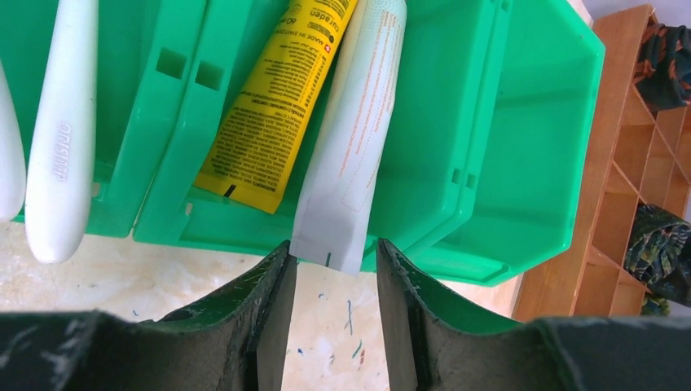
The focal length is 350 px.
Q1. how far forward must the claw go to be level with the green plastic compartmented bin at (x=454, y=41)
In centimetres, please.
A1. Roughly 9.0 centimetres

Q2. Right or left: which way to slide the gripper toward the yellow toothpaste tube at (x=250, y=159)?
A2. Left

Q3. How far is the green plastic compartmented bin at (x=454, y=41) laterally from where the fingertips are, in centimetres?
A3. Right by 5.8 centimetres

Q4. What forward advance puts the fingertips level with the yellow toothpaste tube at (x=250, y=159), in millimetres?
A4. Roughly 32 millimetres

